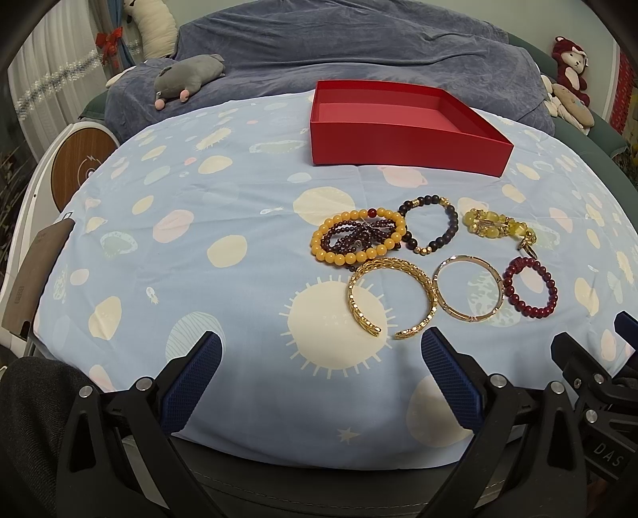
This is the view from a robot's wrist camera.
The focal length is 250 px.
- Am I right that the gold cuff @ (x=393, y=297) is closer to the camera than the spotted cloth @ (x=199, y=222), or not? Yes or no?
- yes
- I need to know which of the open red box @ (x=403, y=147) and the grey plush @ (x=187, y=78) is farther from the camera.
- The grey plush is further.
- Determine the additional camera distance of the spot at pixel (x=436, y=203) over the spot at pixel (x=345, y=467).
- by 11.2 centimeters
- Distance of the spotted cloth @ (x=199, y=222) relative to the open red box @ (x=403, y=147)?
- Roughly 21.6 centimeters.
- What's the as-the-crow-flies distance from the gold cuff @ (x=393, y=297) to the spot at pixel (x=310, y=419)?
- My estimate is 9.1 centimeters.
